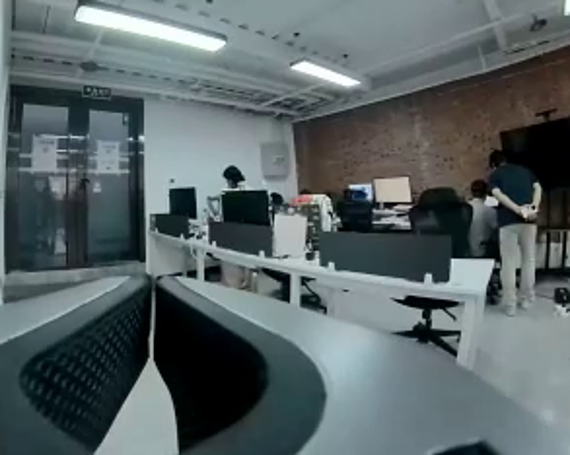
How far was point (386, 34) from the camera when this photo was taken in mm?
3018

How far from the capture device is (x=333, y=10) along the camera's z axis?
95.02 inches

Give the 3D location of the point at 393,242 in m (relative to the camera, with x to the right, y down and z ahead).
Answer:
(0.619, 0.095, 1.822)

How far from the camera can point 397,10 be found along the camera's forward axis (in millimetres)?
2528

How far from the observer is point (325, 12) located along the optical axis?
243.2 centimetres

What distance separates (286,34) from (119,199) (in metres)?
2.974

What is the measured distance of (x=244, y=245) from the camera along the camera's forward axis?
2627 mm

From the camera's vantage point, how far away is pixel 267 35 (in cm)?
273.4

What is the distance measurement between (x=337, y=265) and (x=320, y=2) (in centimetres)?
216.5

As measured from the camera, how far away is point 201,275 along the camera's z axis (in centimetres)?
317.1

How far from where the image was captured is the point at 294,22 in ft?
8.277

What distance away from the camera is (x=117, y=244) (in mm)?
3612

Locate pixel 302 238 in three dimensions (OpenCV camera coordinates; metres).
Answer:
(0.134, 0.082, 2.414)

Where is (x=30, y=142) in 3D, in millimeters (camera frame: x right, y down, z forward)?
(-3040, -890, 2572)
